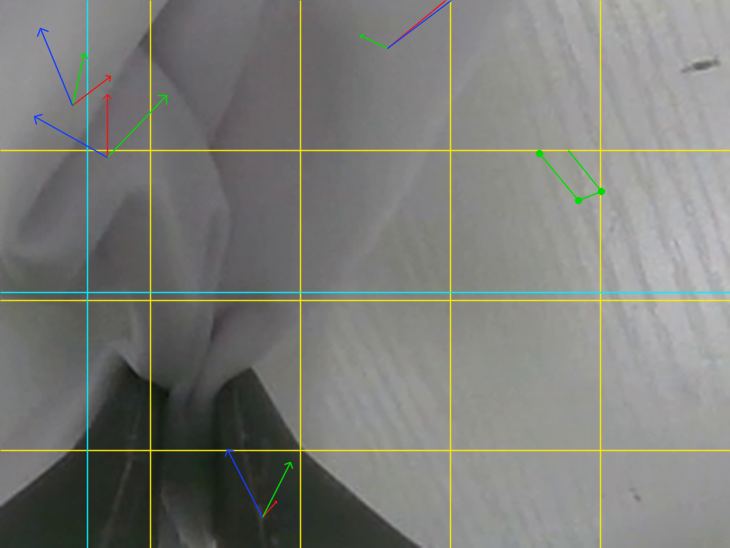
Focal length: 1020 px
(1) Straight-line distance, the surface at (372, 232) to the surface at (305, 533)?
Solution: Roughly 10.4 centimetres.
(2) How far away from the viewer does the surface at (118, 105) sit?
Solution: Its depth is about 17.3 centimetres.
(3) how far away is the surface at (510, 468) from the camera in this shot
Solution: Around 20.1 centimetres.
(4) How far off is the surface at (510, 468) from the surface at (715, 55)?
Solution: Best guess: 8.2 centimetres.
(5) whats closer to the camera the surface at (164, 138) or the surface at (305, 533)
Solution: Should be the surface at (305, 533).
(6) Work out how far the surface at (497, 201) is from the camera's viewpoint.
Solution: Somewhere near 18.6 centimetres.
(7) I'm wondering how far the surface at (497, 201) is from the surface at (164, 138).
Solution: It comes to 6.0 centimetres.
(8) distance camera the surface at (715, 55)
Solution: Looks like 17.7 centimetres.
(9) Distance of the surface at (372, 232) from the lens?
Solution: The camera is 18.6 centimetres from the surface at (372, 232).
